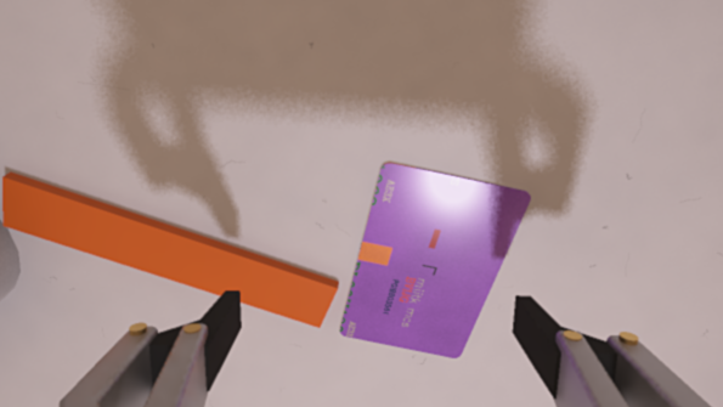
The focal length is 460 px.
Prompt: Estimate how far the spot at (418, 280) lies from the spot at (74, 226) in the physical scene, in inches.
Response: 5

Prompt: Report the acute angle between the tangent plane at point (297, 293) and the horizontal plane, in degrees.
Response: 0

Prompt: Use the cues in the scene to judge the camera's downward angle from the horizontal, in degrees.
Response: 59

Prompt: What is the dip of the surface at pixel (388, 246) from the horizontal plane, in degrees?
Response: 0

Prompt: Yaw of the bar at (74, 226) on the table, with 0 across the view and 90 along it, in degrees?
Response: 21

